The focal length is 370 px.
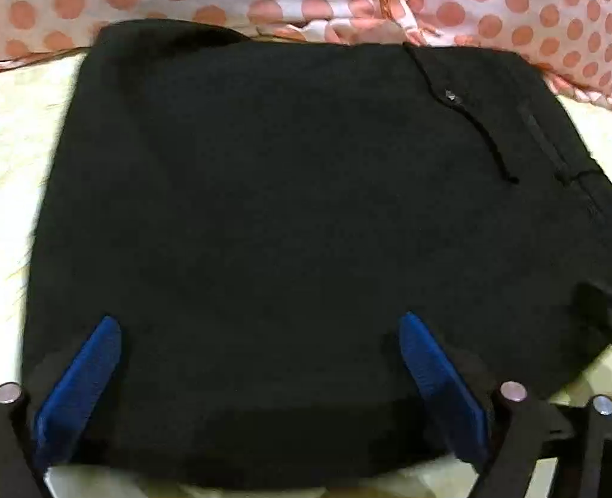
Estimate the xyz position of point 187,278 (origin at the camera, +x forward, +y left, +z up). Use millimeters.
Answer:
(119, 39, -10)

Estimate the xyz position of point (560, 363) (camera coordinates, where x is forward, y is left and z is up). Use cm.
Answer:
(12.2, -10.8, -5.0)

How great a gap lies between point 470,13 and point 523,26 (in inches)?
2.56

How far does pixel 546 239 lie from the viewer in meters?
0.154

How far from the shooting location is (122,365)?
10.3 cm

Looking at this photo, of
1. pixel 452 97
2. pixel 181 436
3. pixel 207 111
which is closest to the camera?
pixel 181 436

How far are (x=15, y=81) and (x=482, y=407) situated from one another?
0.344 meters

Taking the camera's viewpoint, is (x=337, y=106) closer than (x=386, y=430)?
No

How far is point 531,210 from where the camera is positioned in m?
0.162

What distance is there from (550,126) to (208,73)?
22.3 centimetres

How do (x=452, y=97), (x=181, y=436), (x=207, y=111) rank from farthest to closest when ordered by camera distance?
(x=452, y=97) > (x=207, y=111) > (x=181, y=436)

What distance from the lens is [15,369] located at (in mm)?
106

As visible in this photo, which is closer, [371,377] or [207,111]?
[371,377]

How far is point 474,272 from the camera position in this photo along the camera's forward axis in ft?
0.455

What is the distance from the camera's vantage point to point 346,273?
13.1 cm

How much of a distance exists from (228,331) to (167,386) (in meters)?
0.027

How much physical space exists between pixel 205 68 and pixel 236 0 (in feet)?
0.353

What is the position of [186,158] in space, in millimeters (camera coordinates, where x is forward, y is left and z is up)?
(140, 48, 36)

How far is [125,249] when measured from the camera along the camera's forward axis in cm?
11.6

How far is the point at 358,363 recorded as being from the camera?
0.116 metres

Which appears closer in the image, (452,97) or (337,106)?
(337,106)

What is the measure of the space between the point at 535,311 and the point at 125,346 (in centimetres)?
15.5

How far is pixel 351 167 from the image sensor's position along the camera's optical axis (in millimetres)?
154
